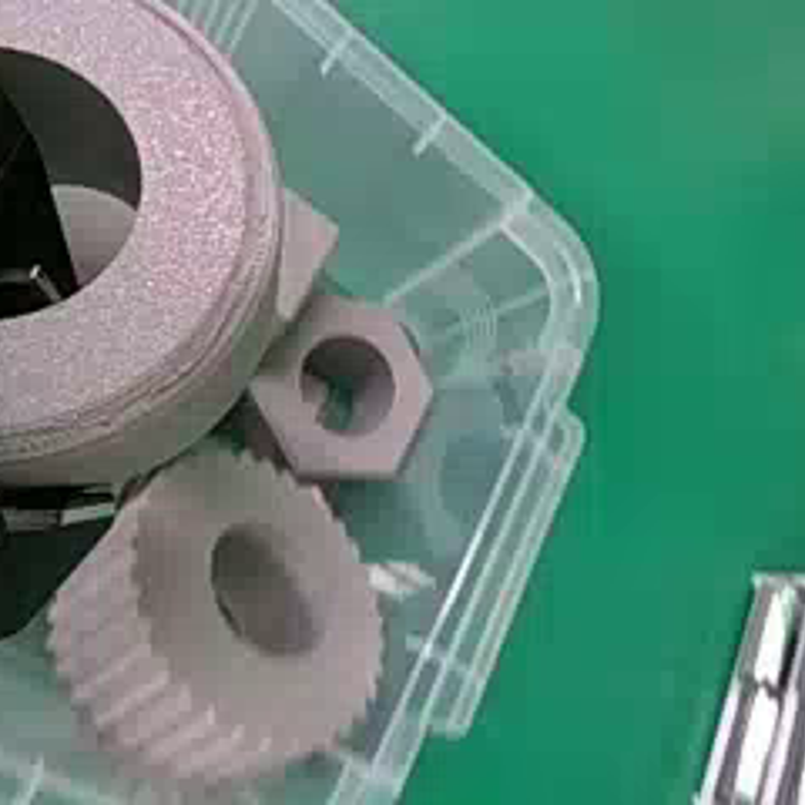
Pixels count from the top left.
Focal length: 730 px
If the hex nut seen at [350, 350] tows the gear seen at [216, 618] behind it, which way is the pair heading in the image, left or right?
A. left B. right

B.

If you scanned the image starting at its right edge, which would you reach last, the gear or the hex nut seen at [350, 350]?
A. the gear B. the hex nut

A.

Under the convention that brightness falls off with distance from the lens in a depth image, which object shows up more brightly, the gear or the hex nut seen at [350, 350]?
A. the hex nut B. the gear

B.

If a cord tied at the lens exactly reached the hex nut seen at [350, 350], would it be too short for the gear?
A. yes B. no

B.

